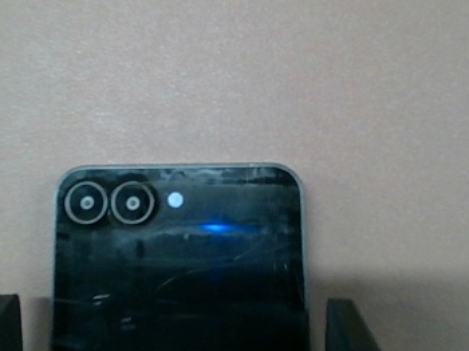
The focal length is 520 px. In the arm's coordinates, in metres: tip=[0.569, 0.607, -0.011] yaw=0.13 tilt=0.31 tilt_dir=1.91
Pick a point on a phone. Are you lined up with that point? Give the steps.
Phone: pixel (180, 344)
Where the gripper would land: (178, 311)
Error right in the picture ~ 0.002 m
Error up in the picture ~ -0.007 m
Picture right, in the arm's axes = (cos(yaw), sin(yaw)) = (cos(0.13), sin(0.13)) = (0.992, 0.130)
Picture up, in the arm's axes = (-sin(yaw), cos(yaw)) = (-0.130, 0.992)
Move = error right * picture right + error up * picture up = 0.002 * (0.992, 0.130) + (-0.007) * (-0.130, 0.992) = (0.003, -0.007) m
Target = tip + move = (0.569, 0.607) + (0.003, -0.007) = (0.572, 0.600) m
Length of the move = sqrt(0.003**2 + (-0.007)**2) = 0.008 m
Lined up (within 0.02 m)? 0.008 < 0.02, so yes
